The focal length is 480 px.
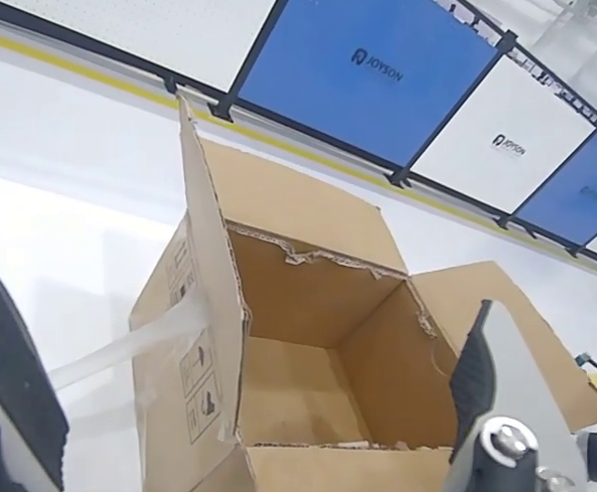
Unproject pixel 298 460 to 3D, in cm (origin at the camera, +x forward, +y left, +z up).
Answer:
(30.1, -0.1, -13.8)

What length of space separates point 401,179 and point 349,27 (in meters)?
1.181

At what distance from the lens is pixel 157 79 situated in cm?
259.5

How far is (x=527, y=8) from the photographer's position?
7.090m

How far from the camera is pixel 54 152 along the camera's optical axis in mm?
1703

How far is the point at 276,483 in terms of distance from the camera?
0.278 meters

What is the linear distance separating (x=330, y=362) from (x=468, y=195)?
137.75 inches

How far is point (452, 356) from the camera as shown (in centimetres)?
53.9

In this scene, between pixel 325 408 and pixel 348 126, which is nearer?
pixel 325 408

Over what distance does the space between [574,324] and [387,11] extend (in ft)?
7.888

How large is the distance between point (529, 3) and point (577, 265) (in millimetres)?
4282

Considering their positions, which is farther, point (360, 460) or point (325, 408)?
point (325, 408)

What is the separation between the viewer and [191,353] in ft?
1.176

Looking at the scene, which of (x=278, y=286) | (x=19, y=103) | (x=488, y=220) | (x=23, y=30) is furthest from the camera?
(x=488, y=220)

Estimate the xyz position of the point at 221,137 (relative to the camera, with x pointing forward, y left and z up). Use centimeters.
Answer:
(254.2, 39.9, 57.2)

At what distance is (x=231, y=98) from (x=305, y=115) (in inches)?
19.17

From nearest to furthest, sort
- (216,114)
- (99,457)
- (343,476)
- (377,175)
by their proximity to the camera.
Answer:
(343,476) < (99,457) < (216,114) < (377,175)

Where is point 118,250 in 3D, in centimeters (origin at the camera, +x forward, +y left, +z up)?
(59.1, 22.7, -0.4)

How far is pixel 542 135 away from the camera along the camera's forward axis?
3663 millimetres

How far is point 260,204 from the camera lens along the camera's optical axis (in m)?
0.519

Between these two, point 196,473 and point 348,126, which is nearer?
point 196,473

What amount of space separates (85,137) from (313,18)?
1.376 metres

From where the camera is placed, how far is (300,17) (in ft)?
8.381
